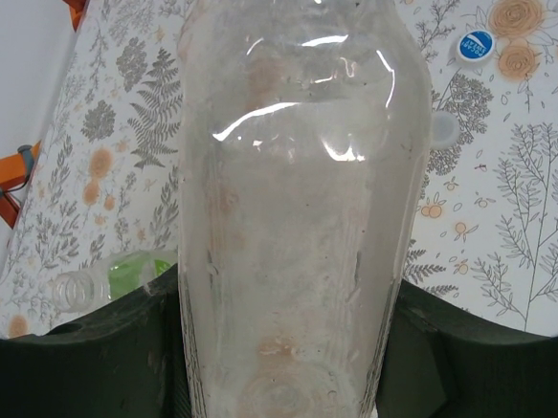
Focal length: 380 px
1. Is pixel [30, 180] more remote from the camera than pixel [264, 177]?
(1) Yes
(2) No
1
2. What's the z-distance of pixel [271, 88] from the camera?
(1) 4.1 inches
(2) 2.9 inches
2
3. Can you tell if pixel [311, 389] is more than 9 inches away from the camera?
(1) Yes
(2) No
2
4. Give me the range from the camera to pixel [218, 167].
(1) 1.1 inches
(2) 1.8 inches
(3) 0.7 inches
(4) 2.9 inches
4
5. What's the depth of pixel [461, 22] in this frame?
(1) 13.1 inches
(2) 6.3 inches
1
